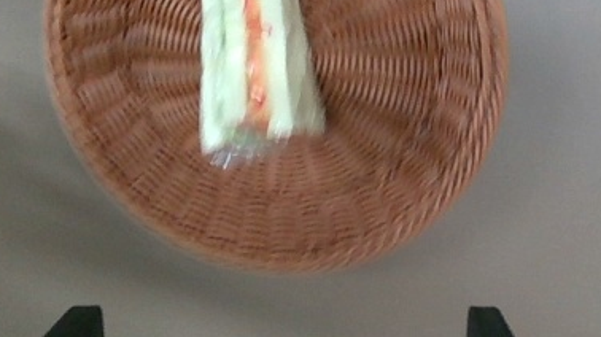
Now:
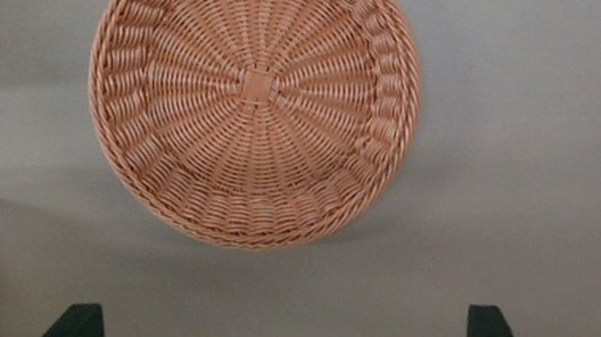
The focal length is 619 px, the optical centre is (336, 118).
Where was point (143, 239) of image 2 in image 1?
[82, 180]
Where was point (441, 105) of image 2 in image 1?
[503, 160]
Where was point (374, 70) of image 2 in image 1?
[436, 91]
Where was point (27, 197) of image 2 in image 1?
out of view
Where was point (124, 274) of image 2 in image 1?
[50, 209]
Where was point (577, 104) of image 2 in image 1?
out of view
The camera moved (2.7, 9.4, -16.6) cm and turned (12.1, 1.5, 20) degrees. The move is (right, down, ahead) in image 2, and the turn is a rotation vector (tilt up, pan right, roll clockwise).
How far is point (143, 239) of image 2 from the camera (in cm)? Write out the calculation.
In image 1: (82, 180)
Lens distortion: small
Without the rotation = (82, 180) rotated by (-12.1, -1.5, -20) degrees = (110, 410)
Parallax in y = 410 - 239 = 171 px
Pixels from centre = 410 - 118 = 292 px
Depth = (focal length · move down - pixels from centre · move ahead) / parallax = (619 · 9.4 - 292 · (-16.6)) / 171 = (5818.6 - (-4847.2)) / 171 = 10665.8 / 171 = 62.4 cm
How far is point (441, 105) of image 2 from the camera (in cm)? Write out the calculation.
In image 1: (503, 160)
Lens distortion: small
Without the rotation = (503, 160) rotated by (-12.1, -1.5, -20) degrees = (518, 232)
Parallax in y = 232 - 105 = 127 px
Pixels from centre = 232 - 118 = 114 px
Depth = (focal length · move down - pixels from centre · move ahead) / parallax = (619 · 9.4 - 114 · (-16.6)) / 127 = (5818.6 - (-1892.4)) / 127 = 7711 / 127 = 60.7 cm
